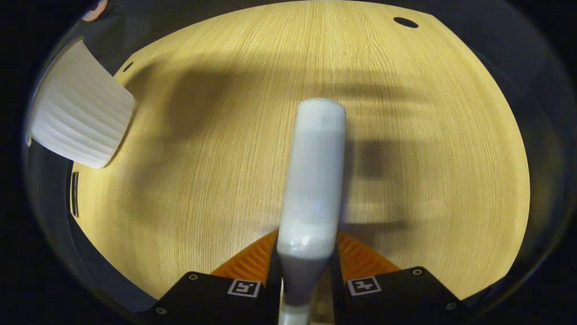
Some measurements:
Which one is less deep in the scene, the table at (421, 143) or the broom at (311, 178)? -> The broom.
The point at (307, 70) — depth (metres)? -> Roughly 0.184 m.
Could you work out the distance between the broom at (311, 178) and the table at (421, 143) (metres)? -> Roughly 0.116 m.
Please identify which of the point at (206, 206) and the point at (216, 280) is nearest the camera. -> The point at (216, 280).
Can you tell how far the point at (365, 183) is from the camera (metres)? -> Roughly 0.143 m.
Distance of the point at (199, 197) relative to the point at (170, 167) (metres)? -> Roughly 0.055 m.
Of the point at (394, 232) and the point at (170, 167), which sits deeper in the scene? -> The point at (170, 167).
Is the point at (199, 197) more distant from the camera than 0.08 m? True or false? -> True.
